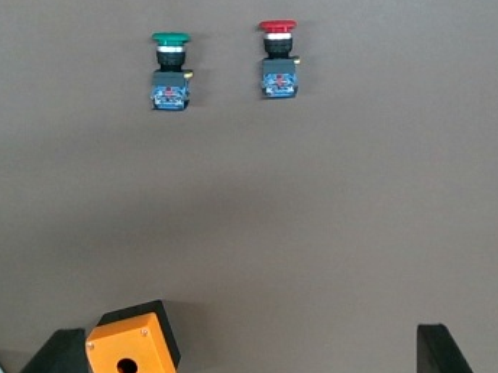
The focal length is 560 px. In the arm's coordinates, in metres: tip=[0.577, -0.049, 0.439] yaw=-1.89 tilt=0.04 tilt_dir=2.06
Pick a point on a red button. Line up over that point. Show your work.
Red button: at (278, 61)
Spot straight below the gripper: (287, 128)
Gap right in the picture ≈ -0.008 m
Gap up in the picture ≈ 0.072 m
Picture right, in the arm's axes = (cos(yaw), sin(yaw)) = (cos(-1.89), sin(-1.89)) = (-0.314, -0.949)
Picture up, in the arm's axes = (-sin(yaw), cos(yaw)) = (0.949, -0.314)
Move = gap right * picture right + gap up * picture up = -0.008 * (-0.314, -0.949) + 0.072 * (0.949, -0.314) = (0.071, -0.015) m
Goal = tip + move = (0.577, -0.049) + (0.071, -0.015) = (0.648, -0.064) m
Length of the move = sqrt(0.071^2 + (-0.015)^2) = 0.073 m
Lined up to begin with (within 0.02 m)? 0.073 >= 0.02, so no
